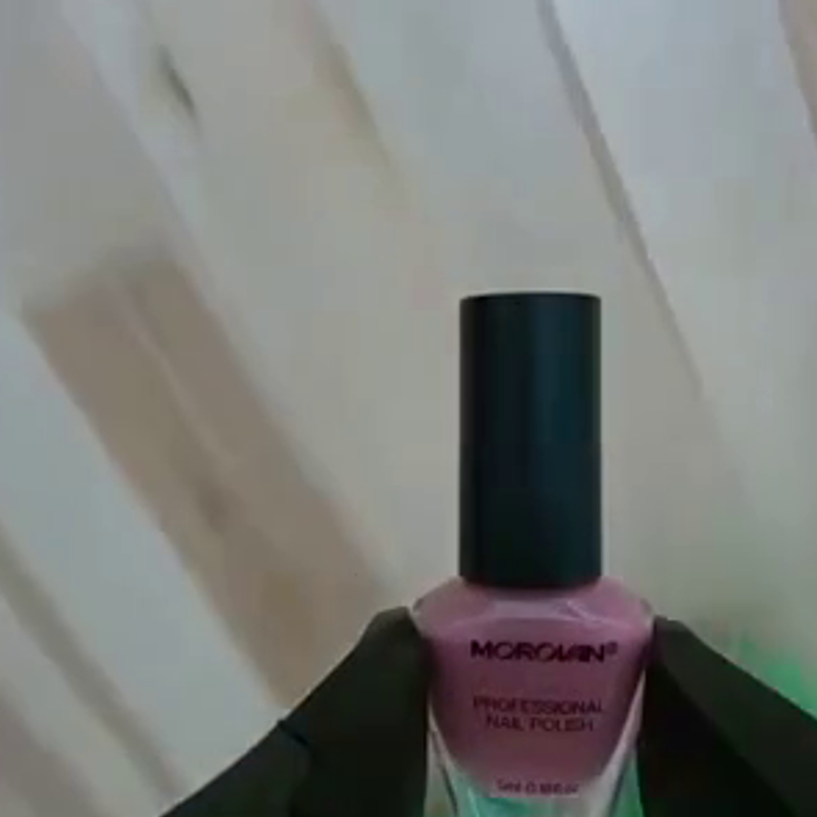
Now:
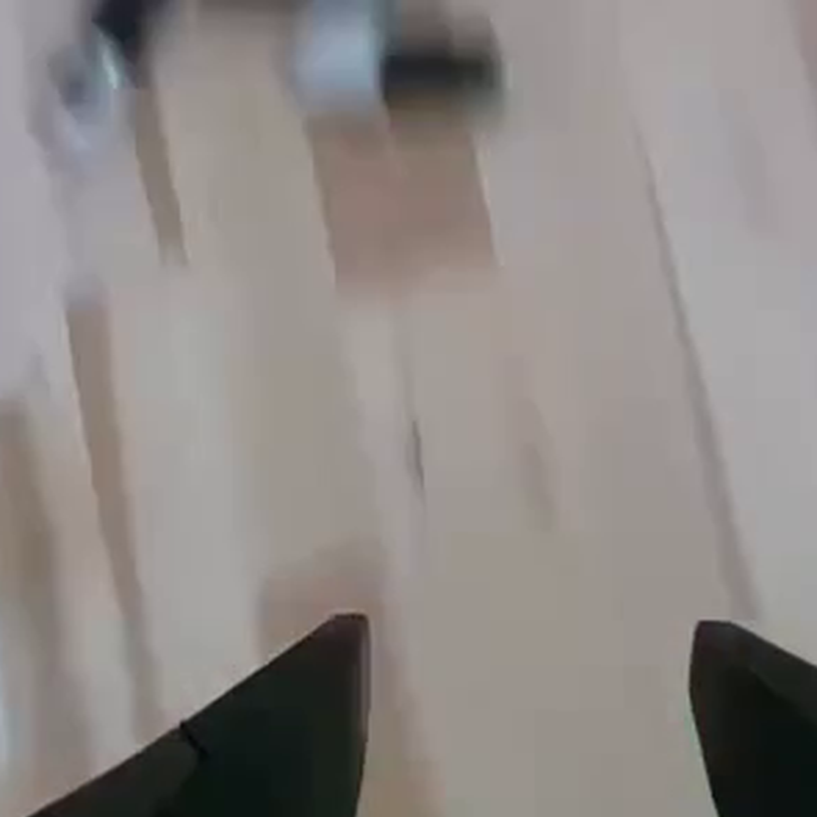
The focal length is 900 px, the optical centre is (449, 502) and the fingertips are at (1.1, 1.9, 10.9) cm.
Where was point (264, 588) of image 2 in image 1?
[38, 310]
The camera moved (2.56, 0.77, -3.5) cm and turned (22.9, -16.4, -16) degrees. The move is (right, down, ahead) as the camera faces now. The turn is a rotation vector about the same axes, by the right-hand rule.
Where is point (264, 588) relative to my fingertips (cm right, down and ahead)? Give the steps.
In image 1: (38, 310)
Lens distortion: small
Without the rotation = (38, 310) rotated by (-22.9, 16.4, 16) degrees = (338, 611)
Shift in x = 338 − 264 = 74 px
Pixels from centre = 338 − 449 = -111 px
Depth = (focal length × move right − pixels from centre × move ahead) / shift = (900 × 2.56 − (-111) × (-3.5)) / 74 = (2304 − 388.5) / 74 = 1915.5 / 74 = 25.9 cm
Right of the camera = (x − centre x) × depth / focal length = (264 − 449) × 25.9 / 900 = -5.3 cm
Down from the camera = (y − centre y) × depth / focal length = (588 − 502) × 25.9 / 900 = 2.5 cm
From the fingertips = (right, down, depth) − fingertips = (-5.3, 2.5, 25.9) − (1.1, 1.9, 10.9) = (-6.4, 0.6, 15.0) cm
Between the fingers? no
